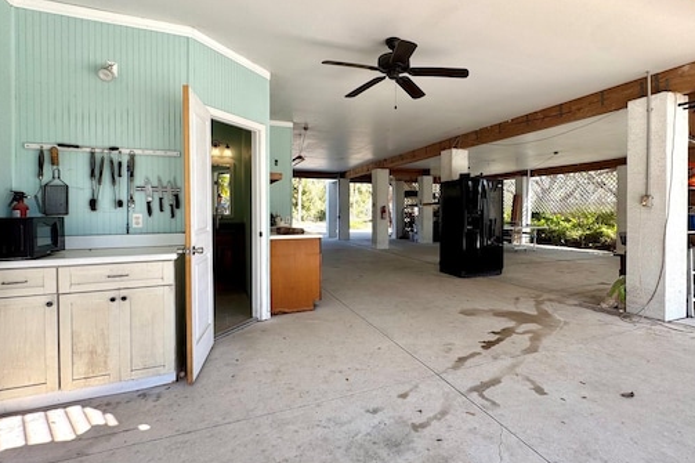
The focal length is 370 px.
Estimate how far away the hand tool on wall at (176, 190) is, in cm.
304.1
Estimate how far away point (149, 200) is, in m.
2.951
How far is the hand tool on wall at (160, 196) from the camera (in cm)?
299.1
